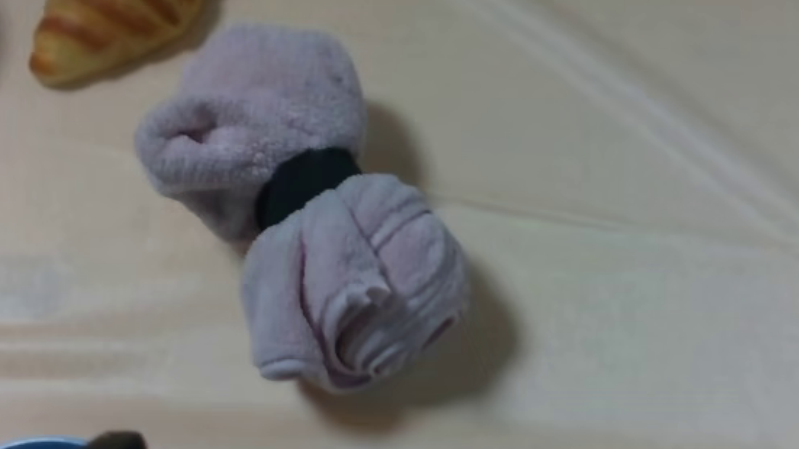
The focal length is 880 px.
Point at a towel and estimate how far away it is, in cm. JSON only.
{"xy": [355, 274], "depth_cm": 36.6}
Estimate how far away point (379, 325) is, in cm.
37.9
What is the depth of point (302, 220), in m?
0.387
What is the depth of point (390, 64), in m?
0.512
